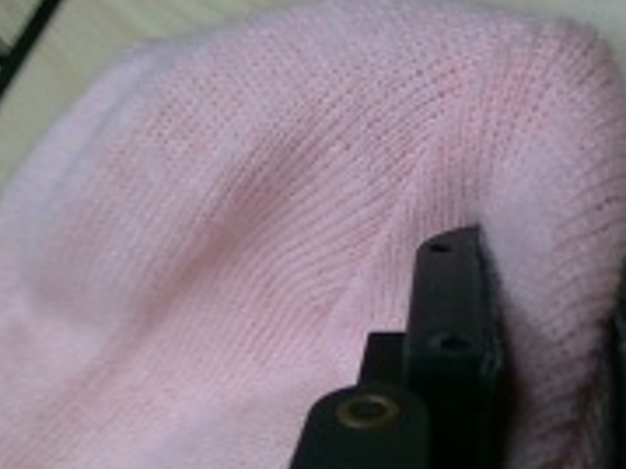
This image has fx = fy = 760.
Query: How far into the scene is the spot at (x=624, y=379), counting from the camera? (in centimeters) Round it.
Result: 7 cm
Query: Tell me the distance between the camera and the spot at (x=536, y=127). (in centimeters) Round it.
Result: 8 cm
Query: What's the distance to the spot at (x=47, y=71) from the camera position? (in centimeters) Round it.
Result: 26 cm
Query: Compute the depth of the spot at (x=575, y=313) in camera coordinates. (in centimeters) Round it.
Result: 7 cm
